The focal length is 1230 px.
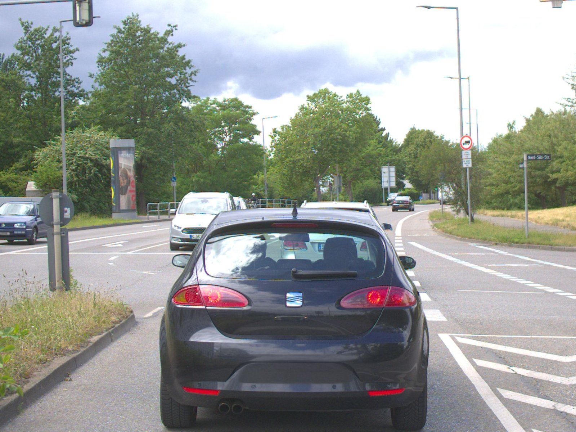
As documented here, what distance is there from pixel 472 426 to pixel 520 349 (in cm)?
445

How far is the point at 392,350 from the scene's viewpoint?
7212 mm

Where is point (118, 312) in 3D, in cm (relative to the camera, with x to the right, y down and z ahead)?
(-191, 108, 1392)

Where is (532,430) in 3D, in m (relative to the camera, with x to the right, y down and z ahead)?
(1.65, 1.44, 8.32)

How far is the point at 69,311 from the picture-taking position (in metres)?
13.3

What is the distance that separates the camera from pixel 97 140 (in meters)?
77.7

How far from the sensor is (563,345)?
42.6ft

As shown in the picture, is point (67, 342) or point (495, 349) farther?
point (495, 349)

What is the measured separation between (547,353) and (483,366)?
1229 millimetres

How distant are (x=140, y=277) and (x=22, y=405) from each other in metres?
15.6

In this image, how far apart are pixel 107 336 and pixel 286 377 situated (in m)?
5.73

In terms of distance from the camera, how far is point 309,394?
23.8 ft

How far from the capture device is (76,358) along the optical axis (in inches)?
427

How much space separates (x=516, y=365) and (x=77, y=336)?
4.16 metres

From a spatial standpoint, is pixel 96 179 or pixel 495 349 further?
pixel 96 179

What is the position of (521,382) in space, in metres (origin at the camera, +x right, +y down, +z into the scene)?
(1.98, 1.41, 10.46)

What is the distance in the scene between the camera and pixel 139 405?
918 centimetres

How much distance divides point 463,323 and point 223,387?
8.52 metres

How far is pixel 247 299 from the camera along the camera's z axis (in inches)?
285

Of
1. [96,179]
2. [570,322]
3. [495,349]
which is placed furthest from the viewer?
[96,179]

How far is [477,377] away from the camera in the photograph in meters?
10.7

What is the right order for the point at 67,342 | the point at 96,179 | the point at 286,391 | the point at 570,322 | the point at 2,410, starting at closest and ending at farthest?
1. the point at 286,391
2. the point at 2,410
3. the point at 67,342
4. the point at 570,322
5. the point at 96,179

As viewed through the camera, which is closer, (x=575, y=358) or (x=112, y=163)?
(x=575, y=358)
